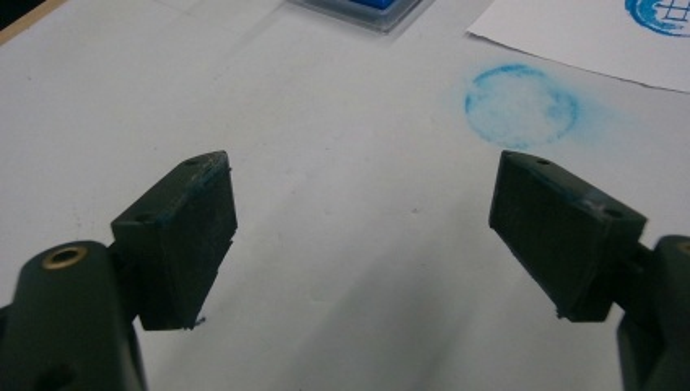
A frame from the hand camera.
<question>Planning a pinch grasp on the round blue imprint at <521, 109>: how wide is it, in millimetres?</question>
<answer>The round blue imprint at <521, 109>: about 46 mm.</answer>
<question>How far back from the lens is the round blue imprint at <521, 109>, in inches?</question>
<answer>Maybe 6.0 in.</answer>
